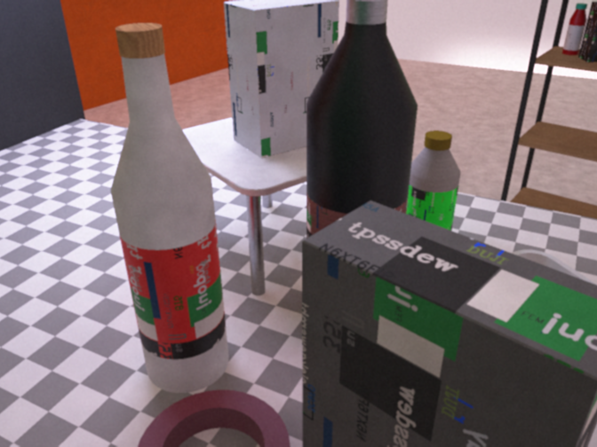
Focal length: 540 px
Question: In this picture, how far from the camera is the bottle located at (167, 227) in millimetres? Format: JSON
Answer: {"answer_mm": 391}

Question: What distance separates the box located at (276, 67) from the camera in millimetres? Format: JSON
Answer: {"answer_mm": 548}

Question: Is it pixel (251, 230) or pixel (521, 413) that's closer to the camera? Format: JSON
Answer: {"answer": "pixel (521, 413)"}

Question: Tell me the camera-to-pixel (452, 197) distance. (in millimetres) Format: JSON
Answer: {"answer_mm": 631}

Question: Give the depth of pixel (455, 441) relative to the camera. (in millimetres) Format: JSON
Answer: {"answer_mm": 258}

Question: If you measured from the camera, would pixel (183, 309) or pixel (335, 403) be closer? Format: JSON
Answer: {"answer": "pixel (335, 403)"}

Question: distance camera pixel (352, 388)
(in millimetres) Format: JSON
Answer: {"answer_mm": 298}

